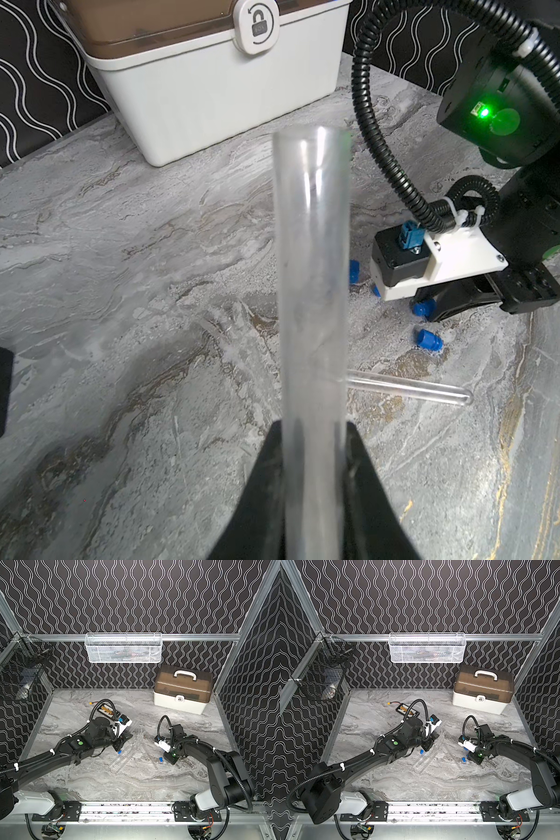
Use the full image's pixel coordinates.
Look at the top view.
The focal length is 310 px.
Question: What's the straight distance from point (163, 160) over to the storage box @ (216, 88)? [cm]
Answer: They're about 10.9 cm apart.

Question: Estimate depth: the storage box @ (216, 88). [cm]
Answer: About 37.1 cm from the camera.

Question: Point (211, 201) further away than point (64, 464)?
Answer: yep

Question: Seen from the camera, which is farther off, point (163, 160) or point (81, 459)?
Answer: Point (163, 160), it's more distant.

